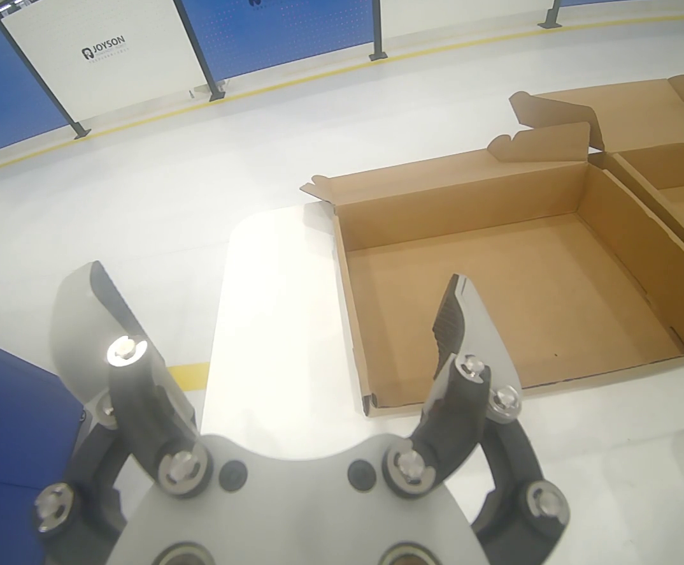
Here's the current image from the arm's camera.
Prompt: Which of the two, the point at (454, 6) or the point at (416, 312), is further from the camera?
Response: The point at (454, 6)

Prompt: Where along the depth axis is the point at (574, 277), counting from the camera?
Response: 0.36 m

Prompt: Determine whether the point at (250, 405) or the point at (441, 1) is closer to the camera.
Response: The point at (250, 405)

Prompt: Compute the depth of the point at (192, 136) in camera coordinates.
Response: 2.21 m

